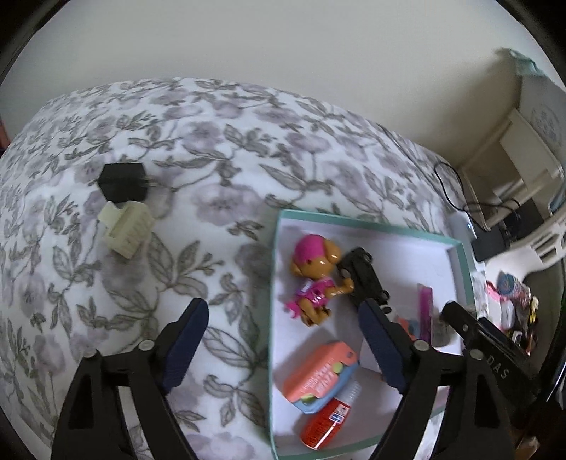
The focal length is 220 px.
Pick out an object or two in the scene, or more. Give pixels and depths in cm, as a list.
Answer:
- red bottle (325, 421): 13.7 cm
- cream clip (126, 228): 16.1 cm
- black toy car (364, 280): 18.7 cm
- black plug (124, 182): 17.3 cm
- orange-and-blue case (318, 375): 15.2 cm

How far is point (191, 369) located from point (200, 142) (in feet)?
0.875

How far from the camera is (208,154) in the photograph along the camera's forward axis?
0.814 feet

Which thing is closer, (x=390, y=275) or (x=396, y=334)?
(x=396, y=334)

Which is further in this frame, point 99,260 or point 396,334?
point 99,260

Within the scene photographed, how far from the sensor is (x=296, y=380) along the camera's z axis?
0.494 ft

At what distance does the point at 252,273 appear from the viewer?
0.202 metres

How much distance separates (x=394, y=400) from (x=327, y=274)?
17.0cm

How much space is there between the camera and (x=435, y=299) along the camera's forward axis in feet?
0.767

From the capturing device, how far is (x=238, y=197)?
0.232m

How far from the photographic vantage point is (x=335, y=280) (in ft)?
0.638

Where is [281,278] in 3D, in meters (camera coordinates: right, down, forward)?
(0.000, 0.033, 0.202)

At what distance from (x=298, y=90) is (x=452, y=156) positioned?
449 millimetres

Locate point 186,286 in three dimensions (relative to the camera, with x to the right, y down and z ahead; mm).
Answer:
(-87, 39, 183)

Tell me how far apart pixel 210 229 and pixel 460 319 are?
0.807 feet

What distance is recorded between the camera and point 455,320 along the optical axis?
13.3 centimetres

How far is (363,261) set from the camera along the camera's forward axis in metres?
0.189

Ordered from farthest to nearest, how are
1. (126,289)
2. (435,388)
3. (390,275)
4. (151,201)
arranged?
(390,275), (151,201), (126,289), (435,388)
